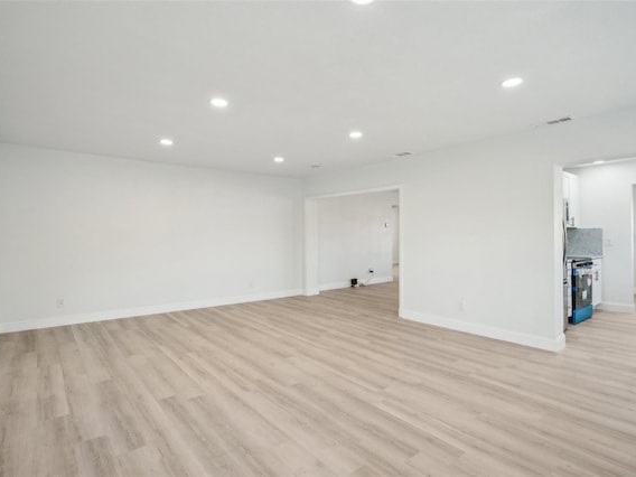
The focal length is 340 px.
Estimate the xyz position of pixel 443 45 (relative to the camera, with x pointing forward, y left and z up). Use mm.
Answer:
(2192, -814, 1251)

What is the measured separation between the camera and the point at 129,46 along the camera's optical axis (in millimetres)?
2177

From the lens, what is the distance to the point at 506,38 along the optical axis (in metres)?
2.12

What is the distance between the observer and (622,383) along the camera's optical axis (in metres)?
3.02

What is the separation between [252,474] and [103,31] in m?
2.72

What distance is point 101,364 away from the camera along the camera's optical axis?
136 inches

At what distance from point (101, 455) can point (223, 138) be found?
3.45 m

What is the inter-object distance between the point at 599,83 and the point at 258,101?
286cm

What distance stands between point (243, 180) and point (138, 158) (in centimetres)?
193

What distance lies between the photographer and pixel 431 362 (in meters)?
3.52

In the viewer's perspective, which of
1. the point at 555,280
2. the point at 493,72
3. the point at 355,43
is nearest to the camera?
the point at 355,43

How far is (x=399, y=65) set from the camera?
8.06 ft

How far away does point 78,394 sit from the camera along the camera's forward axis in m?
2.81

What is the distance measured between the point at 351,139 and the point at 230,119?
1578 millimetres

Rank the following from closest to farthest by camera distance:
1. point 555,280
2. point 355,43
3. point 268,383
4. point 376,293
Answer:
point 355,43
point 268,383
point 555,280
point 376,293

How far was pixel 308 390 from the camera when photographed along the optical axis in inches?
114

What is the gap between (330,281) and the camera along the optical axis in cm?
836

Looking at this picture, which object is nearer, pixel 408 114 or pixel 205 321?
pixel 408 114

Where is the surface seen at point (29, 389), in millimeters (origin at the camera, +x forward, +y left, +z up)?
(2911, 2513, -1312)

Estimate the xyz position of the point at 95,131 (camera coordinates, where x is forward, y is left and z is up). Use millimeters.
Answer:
(4000, 2656, 1277)

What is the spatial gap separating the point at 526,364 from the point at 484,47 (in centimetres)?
300

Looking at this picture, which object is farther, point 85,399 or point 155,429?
point 85,399

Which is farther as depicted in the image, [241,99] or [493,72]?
[241,99]
